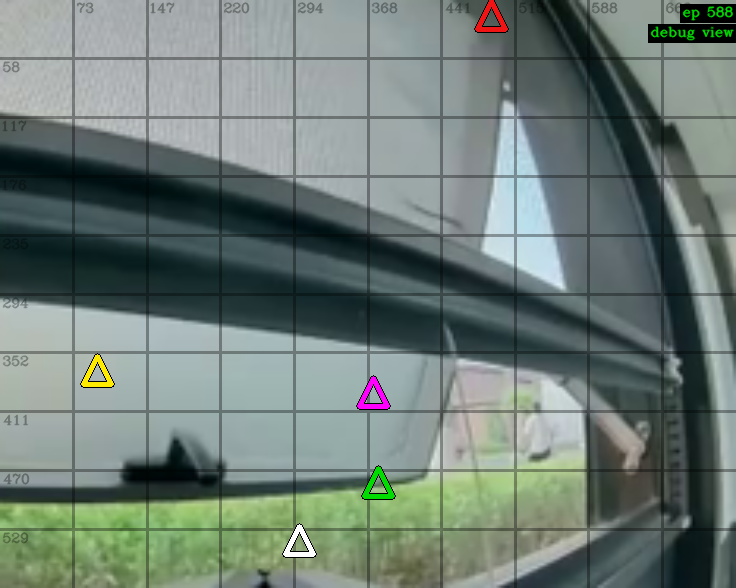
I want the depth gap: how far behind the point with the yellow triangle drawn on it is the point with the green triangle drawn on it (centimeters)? 21.0 cm
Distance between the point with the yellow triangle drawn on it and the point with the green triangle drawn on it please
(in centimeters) 40.2 cm
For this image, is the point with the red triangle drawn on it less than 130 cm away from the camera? Yes
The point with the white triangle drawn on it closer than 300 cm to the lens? Yes
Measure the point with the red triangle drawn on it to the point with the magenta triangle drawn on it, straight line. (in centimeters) 63.2 cm
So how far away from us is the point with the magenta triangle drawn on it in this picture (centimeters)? 56.3 cm
